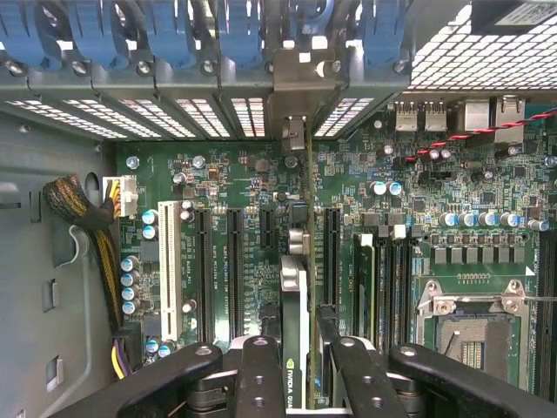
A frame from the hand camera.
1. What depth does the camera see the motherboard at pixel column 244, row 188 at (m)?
0.221 m.
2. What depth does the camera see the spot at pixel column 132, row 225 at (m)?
0.220 m.
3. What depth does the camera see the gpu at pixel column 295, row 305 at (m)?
0.148 m.
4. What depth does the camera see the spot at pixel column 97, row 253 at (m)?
0.204 m.
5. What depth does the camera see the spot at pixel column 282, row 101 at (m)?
0.124 m.
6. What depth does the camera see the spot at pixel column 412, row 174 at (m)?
0.222 m.
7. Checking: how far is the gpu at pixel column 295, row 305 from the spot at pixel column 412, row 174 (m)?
0.127 m.
